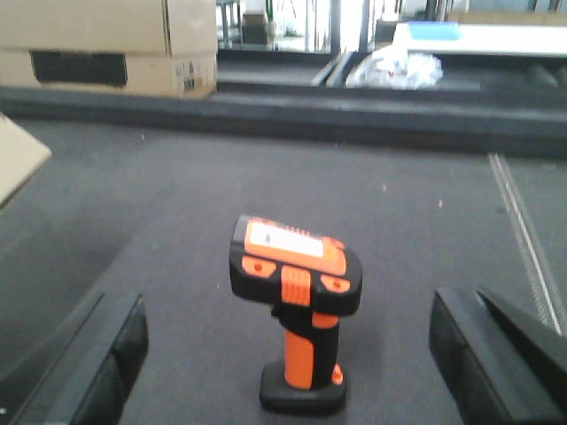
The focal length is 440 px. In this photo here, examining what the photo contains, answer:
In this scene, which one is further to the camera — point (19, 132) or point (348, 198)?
point (348, 198)

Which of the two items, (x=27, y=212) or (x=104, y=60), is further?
(x=104, y=60)

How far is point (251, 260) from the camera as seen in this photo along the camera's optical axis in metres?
0.310

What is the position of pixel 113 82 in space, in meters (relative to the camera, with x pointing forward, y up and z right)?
(1.035, 0.268, -0.391)

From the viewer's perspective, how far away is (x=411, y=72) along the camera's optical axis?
1.500 m

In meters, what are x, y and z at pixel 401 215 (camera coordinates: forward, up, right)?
(0.680, -0.029, 0.187)

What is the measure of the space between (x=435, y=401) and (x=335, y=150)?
1.847ft

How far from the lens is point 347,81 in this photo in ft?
5.200

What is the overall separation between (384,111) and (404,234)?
12.84 inches

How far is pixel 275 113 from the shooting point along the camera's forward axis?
93.7 centimetres

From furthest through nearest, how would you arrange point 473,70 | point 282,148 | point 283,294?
point 473,70, point 282,148, point 283,294

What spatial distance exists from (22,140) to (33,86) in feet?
2.413

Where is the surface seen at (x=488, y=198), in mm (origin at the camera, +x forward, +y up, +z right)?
(713, -3, 336)

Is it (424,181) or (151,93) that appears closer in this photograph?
(424,181)

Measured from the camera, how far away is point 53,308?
53.1 cm

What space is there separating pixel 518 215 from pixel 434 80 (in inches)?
40.68

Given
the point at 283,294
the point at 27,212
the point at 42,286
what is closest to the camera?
the point at 283,294

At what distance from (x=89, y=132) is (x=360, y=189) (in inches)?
25.94

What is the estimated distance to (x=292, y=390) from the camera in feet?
1.292

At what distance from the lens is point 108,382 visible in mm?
86

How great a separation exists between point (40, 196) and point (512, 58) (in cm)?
174.6

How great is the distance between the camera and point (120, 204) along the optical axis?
29.08 inches

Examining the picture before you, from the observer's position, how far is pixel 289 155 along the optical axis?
0.885m
